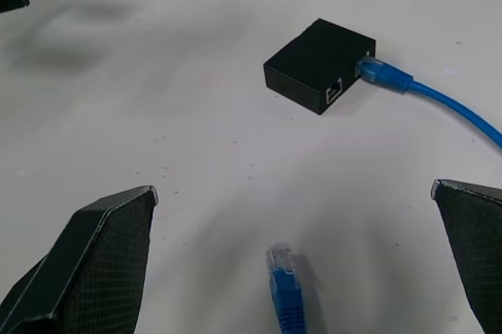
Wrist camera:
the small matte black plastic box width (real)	5 cm
